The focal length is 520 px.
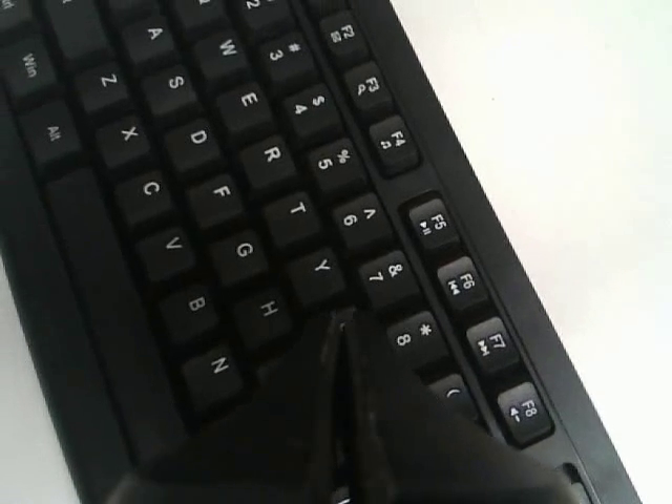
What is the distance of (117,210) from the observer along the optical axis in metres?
0.156

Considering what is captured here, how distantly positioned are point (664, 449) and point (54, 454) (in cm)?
18.8

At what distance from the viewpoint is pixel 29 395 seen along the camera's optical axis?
0.529ft

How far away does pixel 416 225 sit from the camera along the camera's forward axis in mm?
151

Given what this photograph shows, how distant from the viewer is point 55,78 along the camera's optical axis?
0.161m

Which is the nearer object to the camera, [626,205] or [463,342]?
[463,342]

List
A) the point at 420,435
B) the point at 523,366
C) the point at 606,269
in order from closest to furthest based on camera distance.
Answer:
the point at 420,435, the point at 523,366, the point at 606,269

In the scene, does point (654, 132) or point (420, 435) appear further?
point (654, 132)

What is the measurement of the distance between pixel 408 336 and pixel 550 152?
86mm

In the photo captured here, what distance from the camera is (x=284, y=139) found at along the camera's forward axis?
0.517 ft

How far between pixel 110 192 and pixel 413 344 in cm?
10.0

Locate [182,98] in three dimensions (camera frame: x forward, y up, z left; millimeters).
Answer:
(159, 41, 47)

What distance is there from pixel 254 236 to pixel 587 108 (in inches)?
4.91

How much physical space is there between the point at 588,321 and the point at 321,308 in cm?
9.0

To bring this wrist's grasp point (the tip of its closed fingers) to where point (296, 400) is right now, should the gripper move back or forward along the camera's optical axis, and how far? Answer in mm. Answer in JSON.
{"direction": "back", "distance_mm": 44}

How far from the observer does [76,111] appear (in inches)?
6.32

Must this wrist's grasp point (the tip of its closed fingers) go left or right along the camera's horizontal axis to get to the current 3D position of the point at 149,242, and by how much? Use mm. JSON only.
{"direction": "left", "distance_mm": 56}

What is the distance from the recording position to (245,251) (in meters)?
0.151

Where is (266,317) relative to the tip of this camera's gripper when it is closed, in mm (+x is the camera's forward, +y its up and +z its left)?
(27, 9, 21)

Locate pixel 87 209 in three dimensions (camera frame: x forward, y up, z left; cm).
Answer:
(15.5, 0.7, 7.3)

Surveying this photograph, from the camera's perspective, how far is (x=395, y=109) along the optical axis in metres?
0.159

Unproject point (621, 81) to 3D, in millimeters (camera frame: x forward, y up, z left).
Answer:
(185, 53, -101)

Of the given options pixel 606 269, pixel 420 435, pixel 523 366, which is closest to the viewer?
pixel 420 435

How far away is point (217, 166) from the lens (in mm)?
156

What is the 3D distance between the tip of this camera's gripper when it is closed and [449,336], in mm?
41

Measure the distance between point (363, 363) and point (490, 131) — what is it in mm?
119

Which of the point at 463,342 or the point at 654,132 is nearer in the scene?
the point at 463,342
